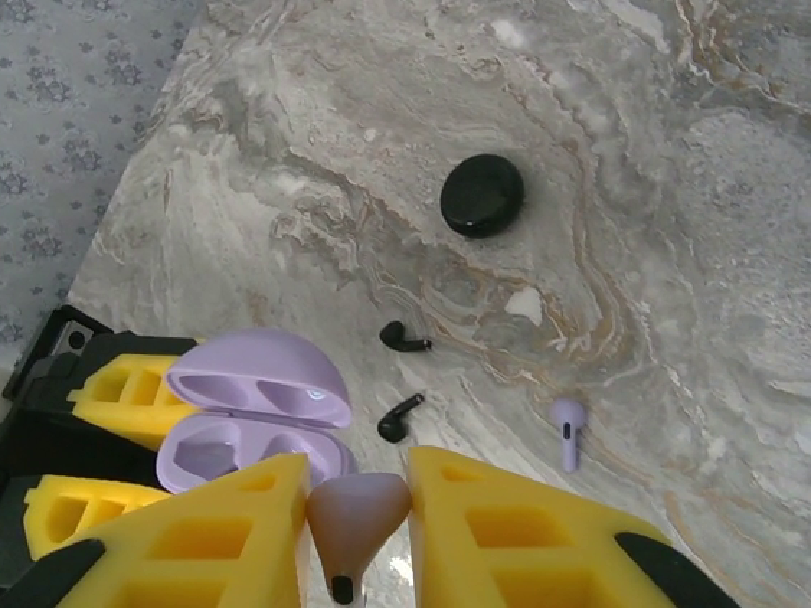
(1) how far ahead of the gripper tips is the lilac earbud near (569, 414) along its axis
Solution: about 13.1cm
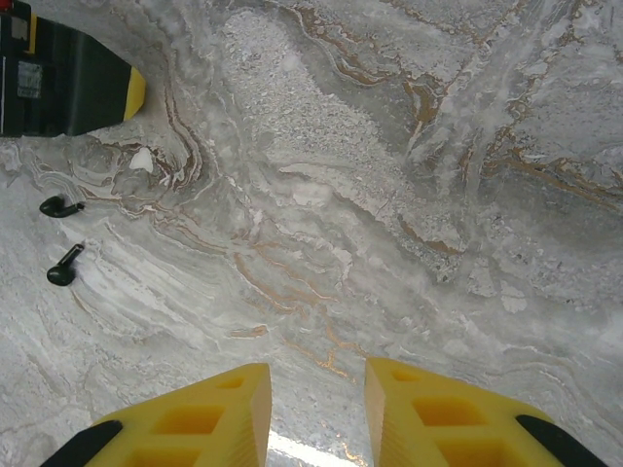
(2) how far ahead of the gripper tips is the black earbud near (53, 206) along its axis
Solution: about 19.6cm
